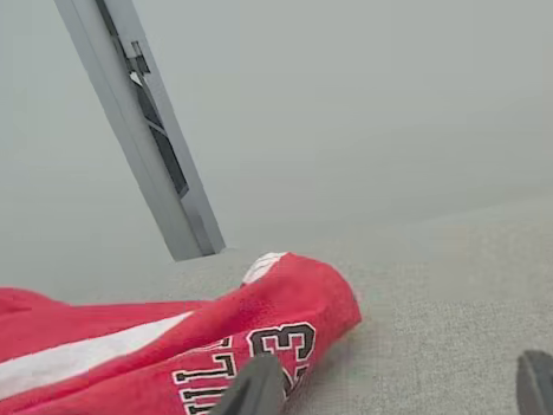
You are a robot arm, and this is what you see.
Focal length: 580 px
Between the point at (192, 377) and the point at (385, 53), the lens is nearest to the point at (192, 377).
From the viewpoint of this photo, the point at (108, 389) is 9 inches away.
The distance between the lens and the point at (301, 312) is 10 inches.
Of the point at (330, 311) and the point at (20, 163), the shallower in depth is the point at (330, 311).
